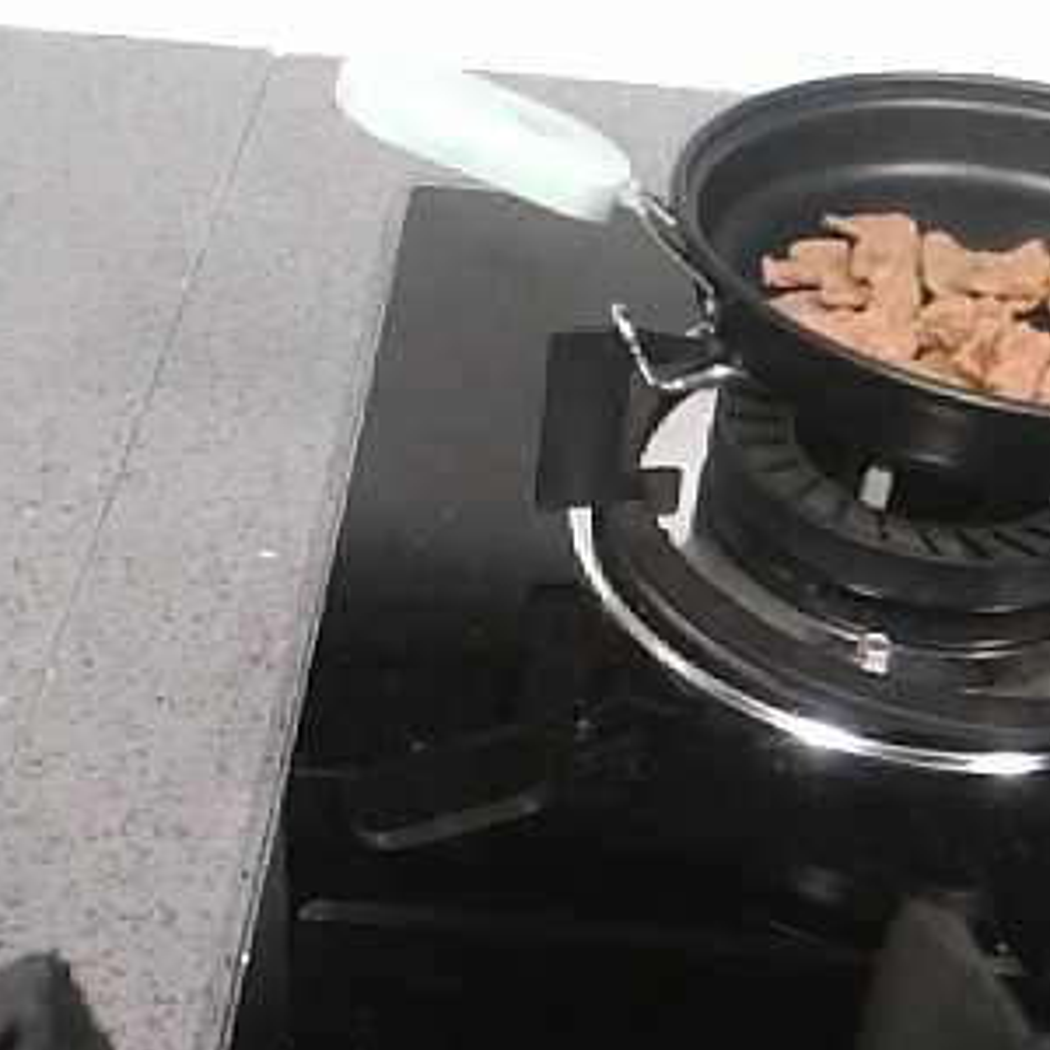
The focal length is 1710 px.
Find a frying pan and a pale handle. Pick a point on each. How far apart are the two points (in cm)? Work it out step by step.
Frying pan: at (995, 166), depth ~ 45.8 cm
Pale handle: at (484, 131), depth ~ 35.4 cm
Offset in the image plane ~ 13.6 cm
Depth offset = 45.8 - 35.4 = 10.4 cm
Total distance = sqrt(offset in the image plane**2 + depth offset**2) = sqrt(13.6**2 + 10.4**2) = 17.1 cm
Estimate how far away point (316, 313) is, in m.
0.520
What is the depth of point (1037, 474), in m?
0.347
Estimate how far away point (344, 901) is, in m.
0.350
